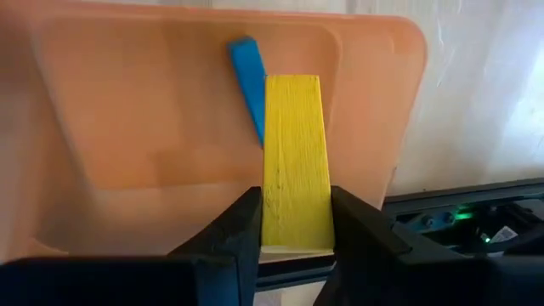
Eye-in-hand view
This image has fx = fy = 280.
* **the yellow bar width, estimated (centimeters):** 2.3
* **3D distance between the orange tray at (153, 127) and the blue block at (247, 81) (centimeters):** 6.7
